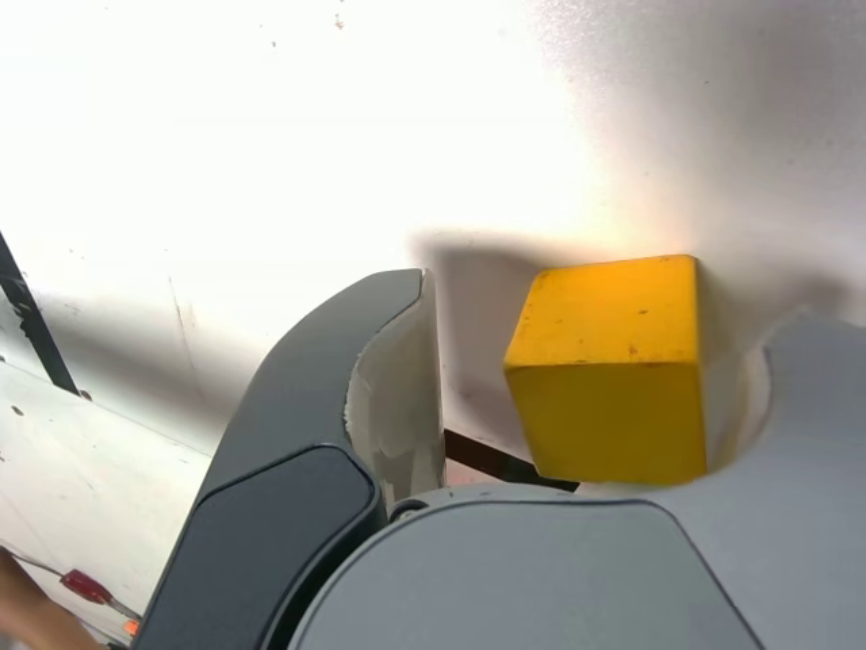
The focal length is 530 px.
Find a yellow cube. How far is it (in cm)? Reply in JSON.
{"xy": [616, 363], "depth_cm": 10.5}
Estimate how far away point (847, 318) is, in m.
0.124
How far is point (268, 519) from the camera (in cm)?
6.6
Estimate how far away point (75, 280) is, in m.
0.236
